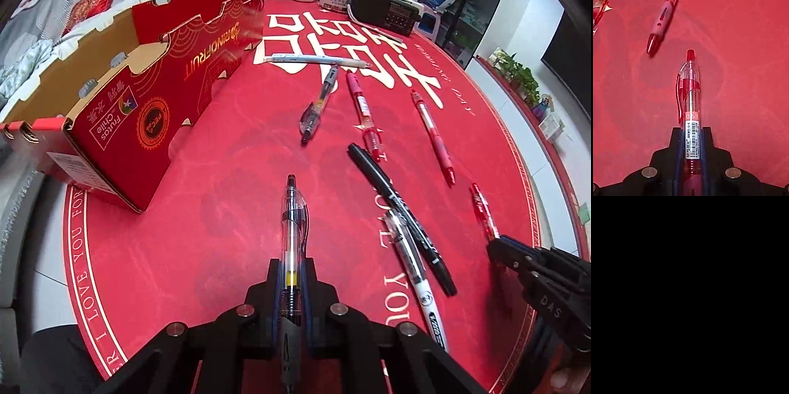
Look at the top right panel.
Input: Taking the spot at pixel (603, 194) as the reference, how far behind it is the spot at pixel (658, 88) in depth?
(A) 3.1 in
(B) 1.8 in
Output: A
Input: Taking 3 in as the threshold, is the spot at pixel (770, 66) beyond it from the camera?
(A) No
(B) Yes
Output: B
Input: Taking 4 in as the threshold, is the spot at pixel (721, 46) beyond it from the camera?
(A) No
(B) Yes
Output: B
Input: I'm wondering how far the spot at pixel (720, 173) is from the spot at pixel (658, 88).
(A) 3.4 in
(B) 10.4 in
(C) 5.9 in
(D) 18.2 in
Output: A
Input: Report the depth difference of the spot at pixel (636, 13) with respect to the spot at pixel (720, 173).
(A) 3.9 in
(B) 7.4 in
Output: A
Input: distance from camera to the spot at pixel (641, 88)?
(A) 5.8 in
(B) 11.3 in
Output: A
